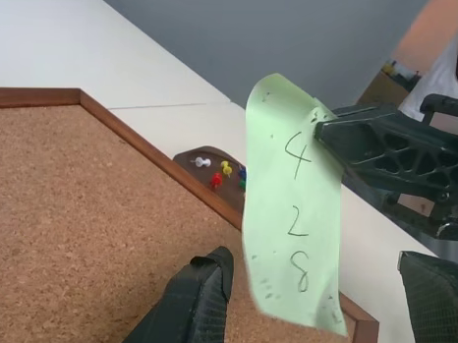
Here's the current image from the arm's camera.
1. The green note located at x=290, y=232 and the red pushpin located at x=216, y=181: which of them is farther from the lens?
The red pushpin.
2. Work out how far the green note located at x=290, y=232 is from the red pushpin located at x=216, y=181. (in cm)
20.1 cm.
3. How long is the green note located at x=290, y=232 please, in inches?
2.9 in.
